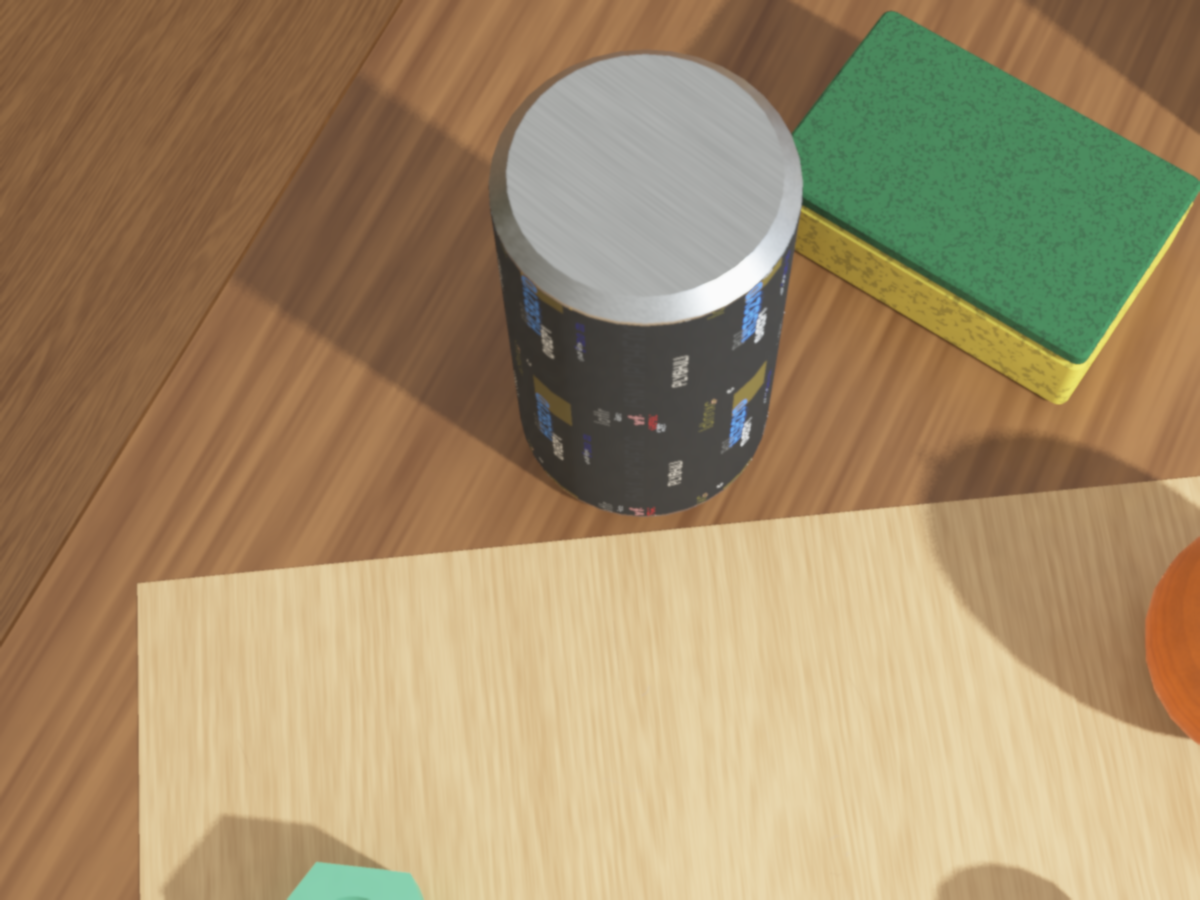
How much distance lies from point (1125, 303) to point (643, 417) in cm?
14.0

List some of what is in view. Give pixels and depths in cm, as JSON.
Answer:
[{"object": "sponge", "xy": [981, 204], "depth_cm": 49.5}]

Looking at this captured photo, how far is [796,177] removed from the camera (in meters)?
0.398

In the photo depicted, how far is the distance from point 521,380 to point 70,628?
0.136 m

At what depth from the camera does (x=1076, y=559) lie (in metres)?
0.490

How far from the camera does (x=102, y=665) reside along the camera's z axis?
1.591ft

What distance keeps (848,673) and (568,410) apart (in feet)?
0.339

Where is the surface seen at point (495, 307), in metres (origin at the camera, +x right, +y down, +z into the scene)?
(-0.029, -0.039, 0.521)

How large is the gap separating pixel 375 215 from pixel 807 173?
0.401 feet

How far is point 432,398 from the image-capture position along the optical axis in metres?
0.511

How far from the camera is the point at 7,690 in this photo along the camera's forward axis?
0.483m

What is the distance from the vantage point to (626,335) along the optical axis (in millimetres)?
393

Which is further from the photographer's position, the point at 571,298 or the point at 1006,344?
the point at 1006,344

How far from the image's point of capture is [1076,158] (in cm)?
49.9

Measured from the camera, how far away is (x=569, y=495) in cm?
50.0

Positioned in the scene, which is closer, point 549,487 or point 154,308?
point 549,487

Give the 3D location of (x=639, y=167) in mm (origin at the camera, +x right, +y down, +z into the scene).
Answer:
(8, -59, 397)

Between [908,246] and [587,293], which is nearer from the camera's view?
[587,293]
